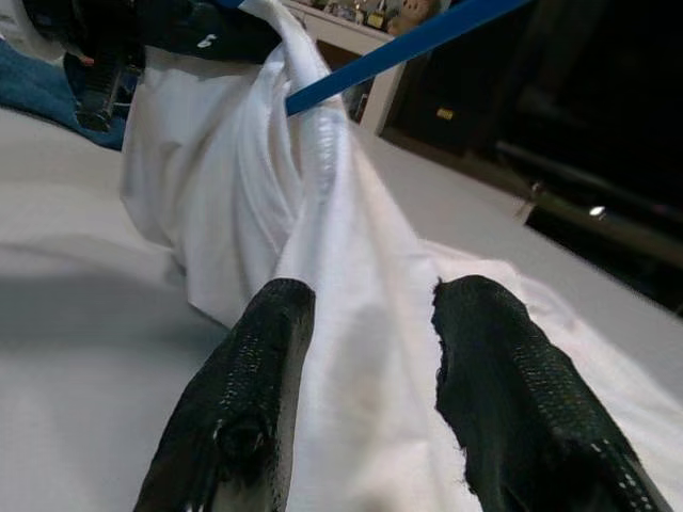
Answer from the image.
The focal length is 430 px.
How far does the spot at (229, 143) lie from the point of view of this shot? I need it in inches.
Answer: The depth is 8 in.
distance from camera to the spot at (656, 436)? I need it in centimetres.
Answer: The camera is 35 cm from the spot at (656, 436).
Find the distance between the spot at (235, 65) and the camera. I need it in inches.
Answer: About 8 in from the camera.
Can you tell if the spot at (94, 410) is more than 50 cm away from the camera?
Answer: No.
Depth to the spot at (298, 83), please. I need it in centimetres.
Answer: Depth: 18 cm.
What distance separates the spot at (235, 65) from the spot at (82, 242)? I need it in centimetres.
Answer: Best guess: 21 cm.
